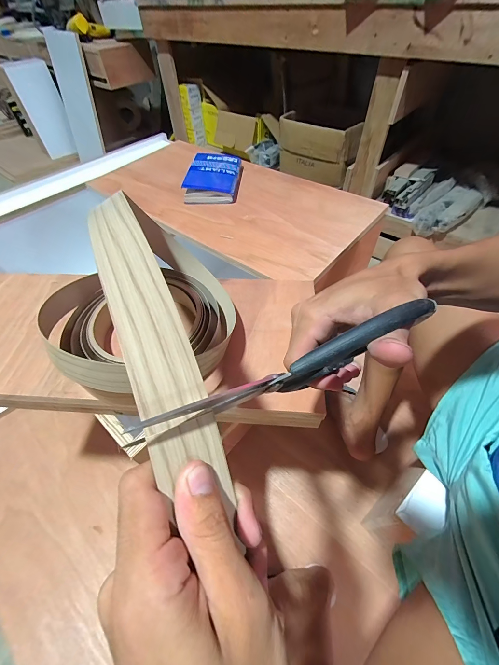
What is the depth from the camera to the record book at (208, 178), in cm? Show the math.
Edge pixels: (184, 178), (241, 178)
True size parallel to the image plane ≈ 16.4 cm
Apparent size = 241 − 184 = 57 px
Focal length ≈ 280 px
Depth = focal length × true size / apparent size = 280 × 16.4 / 57 = 80.6 cm
